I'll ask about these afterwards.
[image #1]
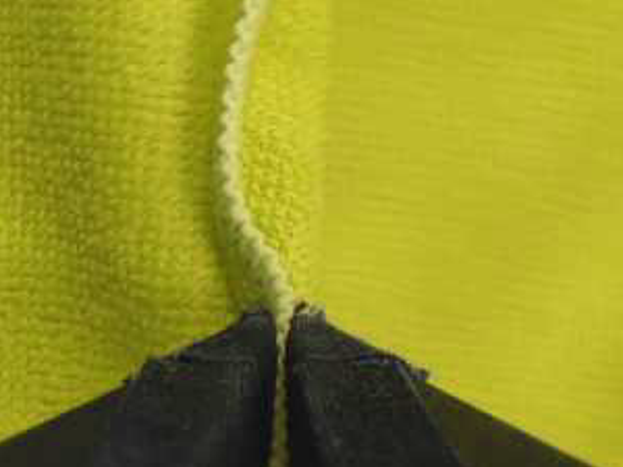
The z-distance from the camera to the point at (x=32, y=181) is 16 centimetres.
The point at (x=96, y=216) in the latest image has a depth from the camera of 16 centimetres.
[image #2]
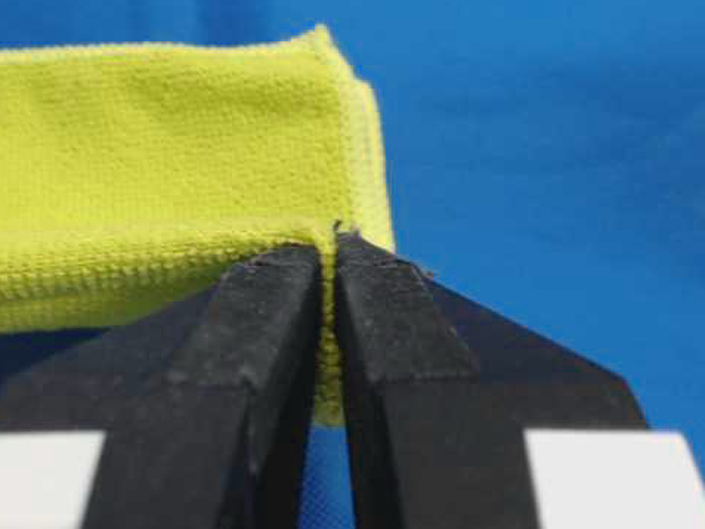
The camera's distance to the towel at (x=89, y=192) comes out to 16 centimetres.
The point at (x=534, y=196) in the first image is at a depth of 15 centimetres.
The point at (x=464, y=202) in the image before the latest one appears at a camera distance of 15 centimetres.
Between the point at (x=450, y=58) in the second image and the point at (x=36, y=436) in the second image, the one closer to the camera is the point at (x=36, y=436) in the second image.
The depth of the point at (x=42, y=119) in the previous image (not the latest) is 16 centimetres.
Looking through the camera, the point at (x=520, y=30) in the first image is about 16 centimetres away.
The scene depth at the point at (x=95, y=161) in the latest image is 17 centimetres.
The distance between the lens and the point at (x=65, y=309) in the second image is 15 centimetres.
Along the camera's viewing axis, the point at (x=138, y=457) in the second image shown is 7 centimetres out.
